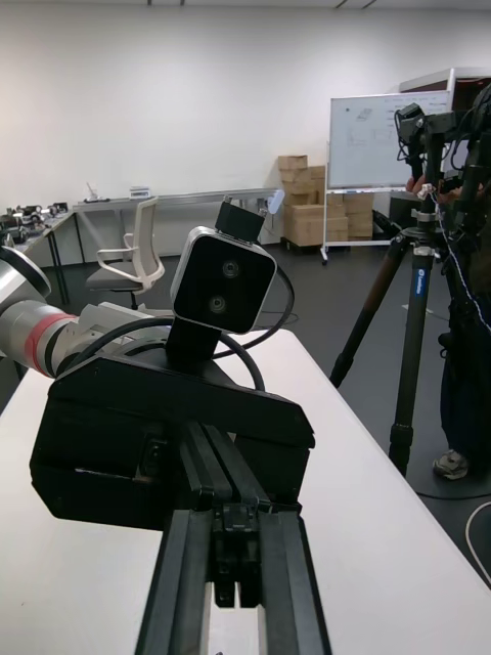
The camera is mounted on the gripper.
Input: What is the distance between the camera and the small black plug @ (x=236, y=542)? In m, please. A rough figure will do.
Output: 0.1 m
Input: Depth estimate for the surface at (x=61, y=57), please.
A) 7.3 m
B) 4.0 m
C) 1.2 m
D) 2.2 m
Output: B
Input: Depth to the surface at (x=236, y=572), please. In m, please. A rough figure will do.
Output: 0.1 m
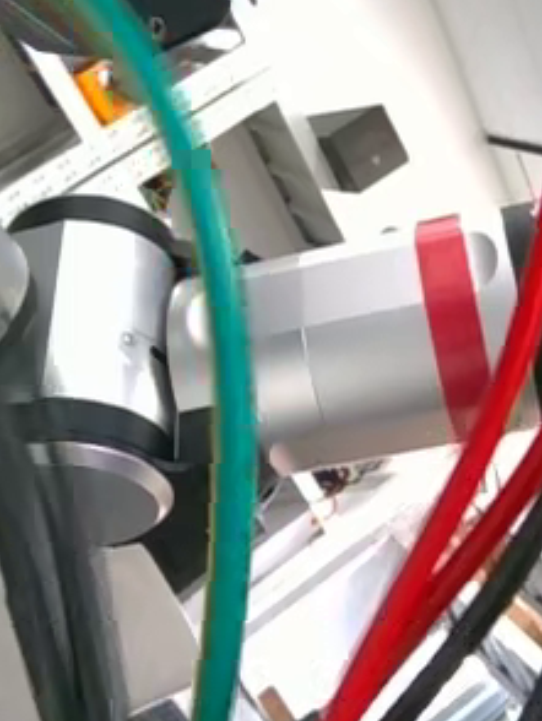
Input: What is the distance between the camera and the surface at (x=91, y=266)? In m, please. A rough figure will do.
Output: 0.4 m
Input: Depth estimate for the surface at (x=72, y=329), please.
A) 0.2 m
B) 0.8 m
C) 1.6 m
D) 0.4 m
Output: D
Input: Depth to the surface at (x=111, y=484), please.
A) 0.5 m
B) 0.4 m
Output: B
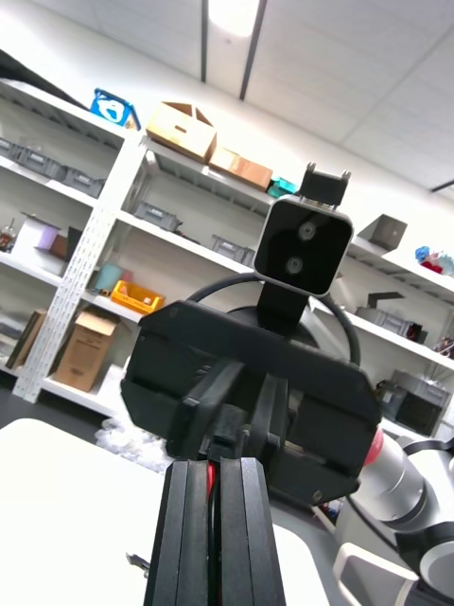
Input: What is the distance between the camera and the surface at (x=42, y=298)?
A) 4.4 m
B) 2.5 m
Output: B
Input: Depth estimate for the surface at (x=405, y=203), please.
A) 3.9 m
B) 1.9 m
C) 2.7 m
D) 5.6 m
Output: C
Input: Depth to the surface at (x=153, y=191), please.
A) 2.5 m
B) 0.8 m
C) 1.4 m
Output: A
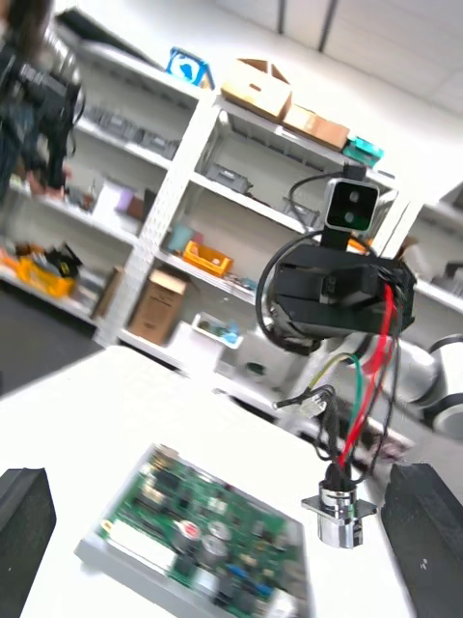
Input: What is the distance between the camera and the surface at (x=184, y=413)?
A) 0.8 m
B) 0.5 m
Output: A
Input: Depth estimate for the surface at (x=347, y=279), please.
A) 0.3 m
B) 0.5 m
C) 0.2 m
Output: A
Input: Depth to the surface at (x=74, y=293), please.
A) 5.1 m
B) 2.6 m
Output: B
